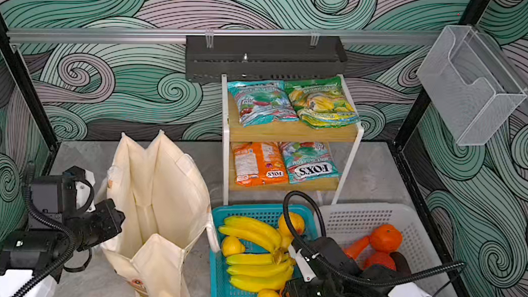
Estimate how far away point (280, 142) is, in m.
0.978
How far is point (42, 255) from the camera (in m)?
0.478
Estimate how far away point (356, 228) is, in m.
0.982
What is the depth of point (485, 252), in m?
0.906
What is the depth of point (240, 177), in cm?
91.4
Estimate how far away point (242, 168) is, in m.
0.930
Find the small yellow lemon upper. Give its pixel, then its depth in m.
(231, 246), 0.933 m
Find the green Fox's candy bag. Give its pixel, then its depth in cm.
(305, 159), 93.0 cm
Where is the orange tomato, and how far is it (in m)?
(385, 238), 0.933 m
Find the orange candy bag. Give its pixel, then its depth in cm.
(255, 163), 93.3 cm
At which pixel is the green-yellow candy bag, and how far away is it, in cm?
(320, 104), 79.3 cm
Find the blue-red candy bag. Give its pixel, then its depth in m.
(256, 102), 0.793 m
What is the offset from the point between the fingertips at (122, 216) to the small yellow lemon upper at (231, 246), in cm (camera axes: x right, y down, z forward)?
23.4, 9.9, 18.1
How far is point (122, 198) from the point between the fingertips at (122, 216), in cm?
4.3
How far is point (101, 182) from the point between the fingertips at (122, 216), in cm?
8.2
